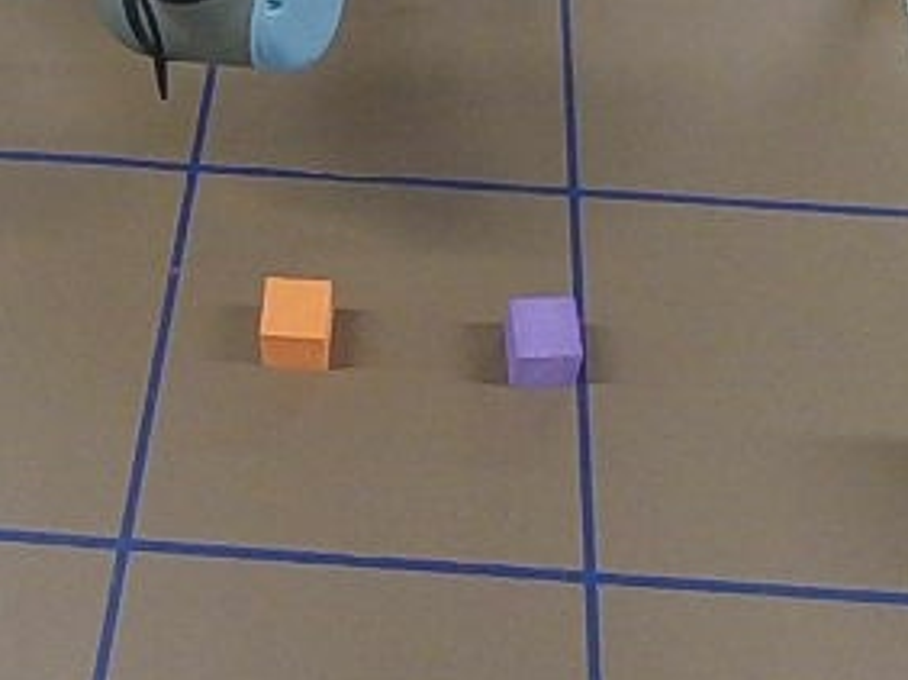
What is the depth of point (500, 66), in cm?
132.8
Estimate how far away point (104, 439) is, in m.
1.071
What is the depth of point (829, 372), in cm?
111.2
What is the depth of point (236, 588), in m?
0.996
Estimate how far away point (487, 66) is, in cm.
132.8
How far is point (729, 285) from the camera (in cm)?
116.7
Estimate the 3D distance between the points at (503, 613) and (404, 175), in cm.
45.6
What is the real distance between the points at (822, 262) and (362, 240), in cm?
46.0
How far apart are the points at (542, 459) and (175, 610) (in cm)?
34.4
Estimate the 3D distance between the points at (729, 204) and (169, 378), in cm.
59.4
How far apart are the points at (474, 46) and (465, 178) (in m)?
0.185
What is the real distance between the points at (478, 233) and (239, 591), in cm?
42.2
